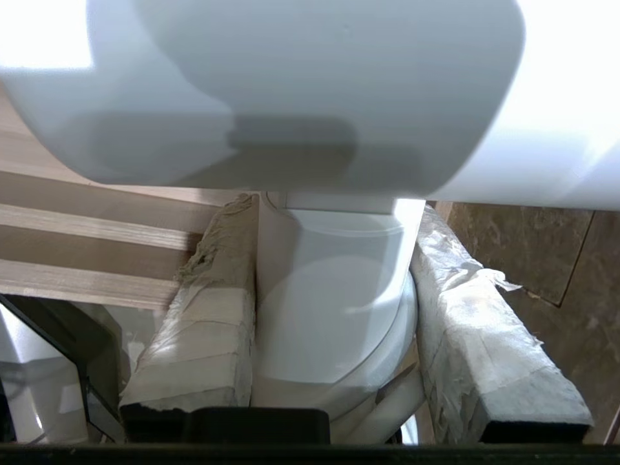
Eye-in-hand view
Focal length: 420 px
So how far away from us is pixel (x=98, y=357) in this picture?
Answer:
60.6 centimeters
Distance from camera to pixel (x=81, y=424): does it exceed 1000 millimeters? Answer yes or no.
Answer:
no
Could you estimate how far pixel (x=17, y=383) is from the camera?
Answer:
50.3 centimeters
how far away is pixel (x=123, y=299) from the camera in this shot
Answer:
30.0 centimeters
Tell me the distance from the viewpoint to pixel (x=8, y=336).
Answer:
48.3 centimeters
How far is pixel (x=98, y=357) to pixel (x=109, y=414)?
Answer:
8.4 centimeters
